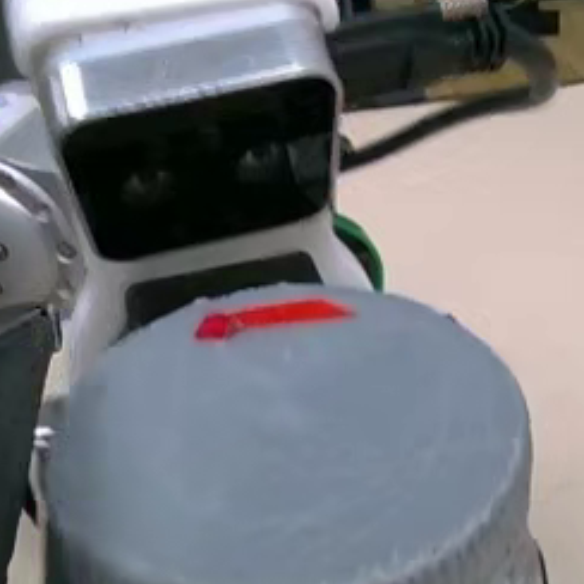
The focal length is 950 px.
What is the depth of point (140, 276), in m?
0.16
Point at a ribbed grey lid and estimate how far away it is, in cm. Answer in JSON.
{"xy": [286, 499], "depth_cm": 8.1}
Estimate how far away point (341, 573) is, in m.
0.07
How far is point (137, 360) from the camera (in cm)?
10.4
